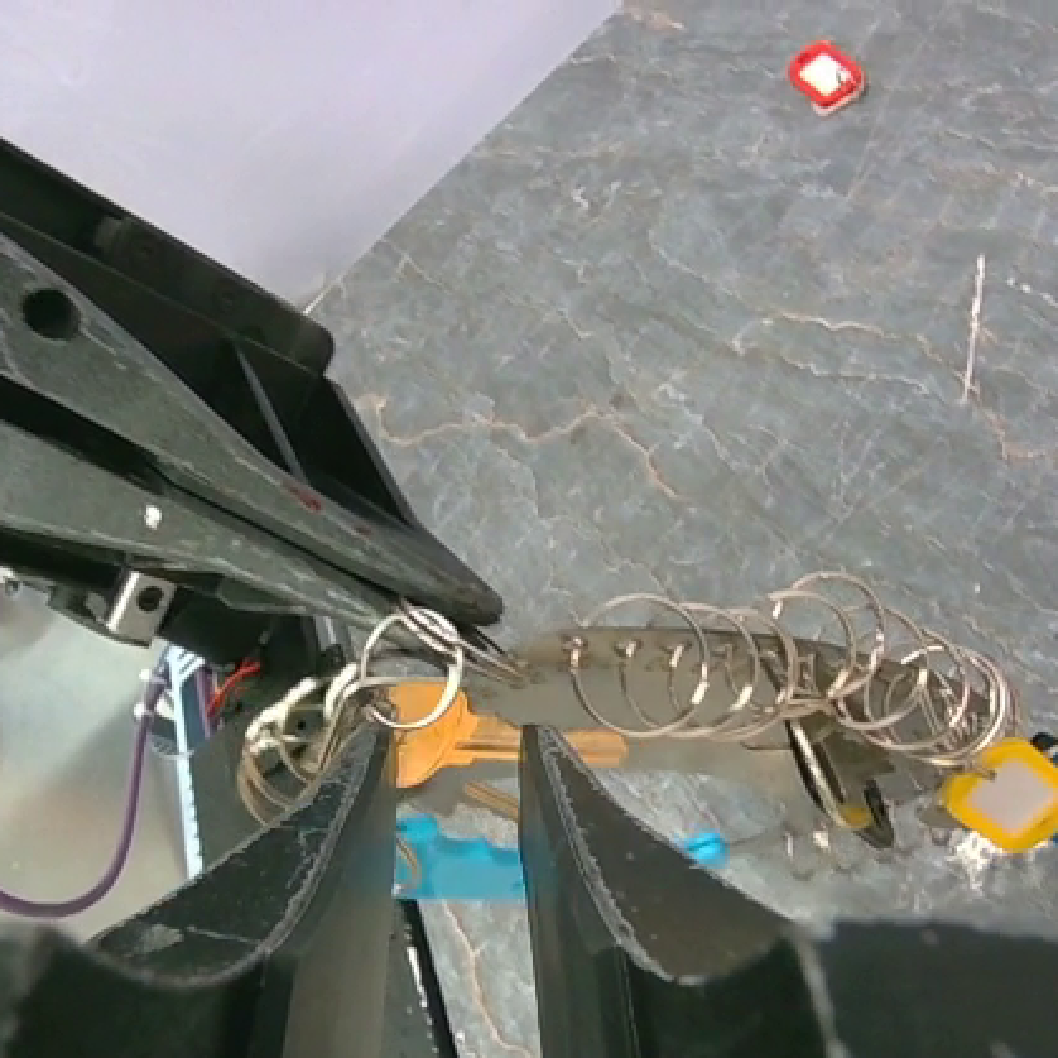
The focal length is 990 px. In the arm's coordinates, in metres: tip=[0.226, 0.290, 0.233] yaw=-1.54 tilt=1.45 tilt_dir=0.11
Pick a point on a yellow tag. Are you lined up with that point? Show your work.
Yellow tag: at (1018, 801)
Going straight down, the gripper lands at: (883, 982)
Gap right in the picture: about 0.060 m
Gap up in the picture: about 0.017 m
Picture right, in the arm's axes = (cos(yaw), sin(yaw)) = (cos(-1.54), sin(-1.54)) = (0.031, -1.000)
Picture up, in the arm's axes = (-sin(yaw), cos(yaw)) = (1.000, 0.031)
Move = gap right * picture right + gap up * picture up = 0.060 * (0.031, -1.000) + 0.017 * (1.000, 0.031) = (0.019, -0.059) m
Target = tip + move = (0.226, 0.290) + (0.019, -0.059) = (0.245, 0.231) m
Length of the move = sqrt(0.019^2 + (-0.059)^2) = 0.062 m
Lined up (within 0.02 m)? 0.062 >= 0.02, so no
